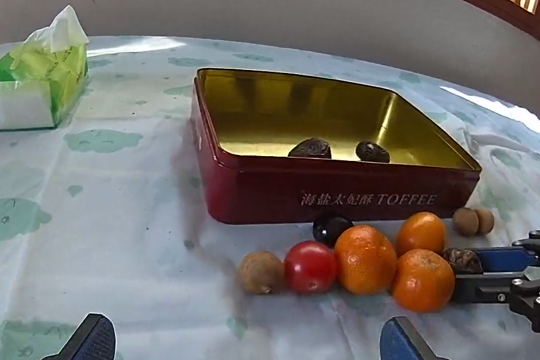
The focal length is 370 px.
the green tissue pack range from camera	28.4 centimeters
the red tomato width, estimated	2.9 centimeters
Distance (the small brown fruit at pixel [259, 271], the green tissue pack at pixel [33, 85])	26.8 centimeters
